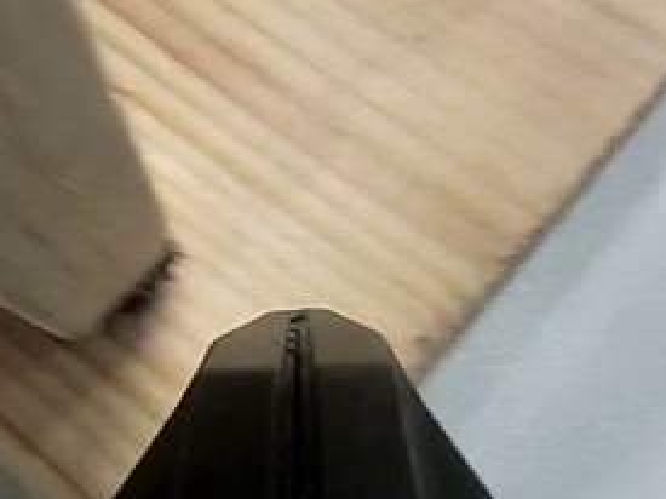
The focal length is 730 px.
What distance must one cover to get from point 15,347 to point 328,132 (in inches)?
2.21

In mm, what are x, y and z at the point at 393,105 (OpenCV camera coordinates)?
(9, -23, 119)

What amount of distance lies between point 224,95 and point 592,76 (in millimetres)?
60

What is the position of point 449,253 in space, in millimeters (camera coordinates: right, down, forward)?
(17, 1, 108)

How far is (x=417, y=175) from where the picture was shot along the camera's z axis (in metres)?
0.113

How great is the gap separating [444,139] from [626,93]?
31 millimetres

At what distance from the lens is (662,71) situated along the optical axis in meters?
0.125

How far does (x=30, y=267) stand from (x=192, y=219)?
0.105 feet

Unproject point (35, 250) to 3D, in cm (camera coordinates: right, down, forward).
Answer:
(-3.2, 0.0, 7.6)

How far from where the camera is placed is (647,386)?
0.119m

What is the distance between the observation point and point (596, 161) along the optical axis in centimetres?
11.8

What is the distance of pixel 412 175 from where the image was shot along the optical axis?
4.46 inches

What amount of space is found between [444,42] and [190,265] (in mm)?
58

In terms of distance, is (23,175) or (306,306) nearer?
(23,175)

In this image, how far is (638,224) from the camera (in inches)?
5.30

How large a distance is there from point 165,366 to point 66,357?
0.013 meters

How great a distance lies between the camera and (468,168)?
0.376 ft

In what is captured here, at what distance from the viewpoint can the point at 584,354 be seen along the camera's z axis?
12.1 centimetres

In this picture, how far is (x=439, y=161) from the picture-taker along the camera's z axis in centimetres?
11.5
